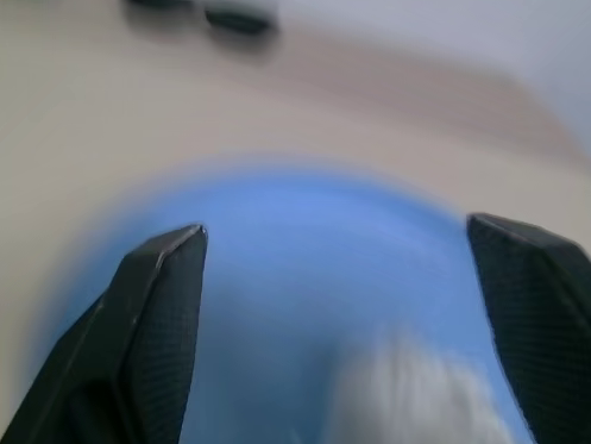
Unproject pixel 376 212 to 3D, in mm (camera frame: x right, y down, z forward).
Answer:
(42, -5, 242)

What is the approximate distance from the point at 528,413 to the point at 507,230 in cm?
3.1

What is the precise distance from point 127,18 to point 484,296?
36.9cm

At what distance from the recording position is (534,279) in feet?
0.242

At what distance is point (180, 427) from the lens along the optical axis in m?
0.078

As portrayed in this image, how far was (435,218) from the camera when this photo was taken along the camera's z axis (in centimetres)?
24.6

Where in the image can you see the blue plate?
[271, 282]

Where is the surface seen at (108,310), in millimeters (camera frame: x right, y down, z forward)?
(-26, 12, 66)

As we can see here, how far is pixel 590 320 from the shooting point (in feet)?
0.208

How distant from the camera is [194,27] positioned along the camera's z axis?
388mm

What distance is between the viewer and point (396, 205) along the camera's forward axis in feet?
0.809

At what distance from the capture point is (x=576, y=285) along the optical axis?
0.067 meters

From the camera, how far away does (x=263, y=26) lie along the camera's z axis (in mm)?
429

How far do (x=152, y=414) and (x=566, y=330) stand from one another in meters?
0.060
